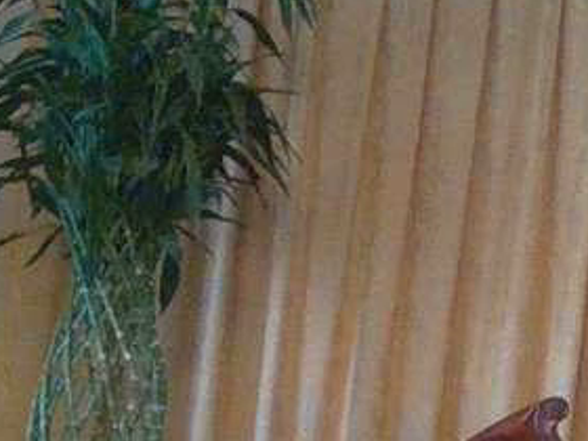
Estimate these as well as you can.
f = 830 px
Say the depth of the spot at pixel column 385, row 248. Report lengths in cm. Roughly 242.1 centimeters
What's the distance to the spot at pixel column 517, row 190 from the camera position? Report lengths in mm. Roughly 2340 millimeters
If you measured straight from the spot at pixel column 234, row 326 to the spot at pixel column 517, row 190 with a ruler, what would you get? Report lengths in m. Roughly 0.933 meters
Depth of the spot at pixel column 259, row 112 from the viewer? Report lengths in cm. Roughly 199.7 centimeters
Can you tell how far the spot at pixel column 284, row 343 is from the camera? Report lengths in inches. Roughly 96.4 inches
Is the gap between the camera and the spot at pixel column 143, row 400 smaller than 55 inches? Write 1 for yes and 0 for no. 0
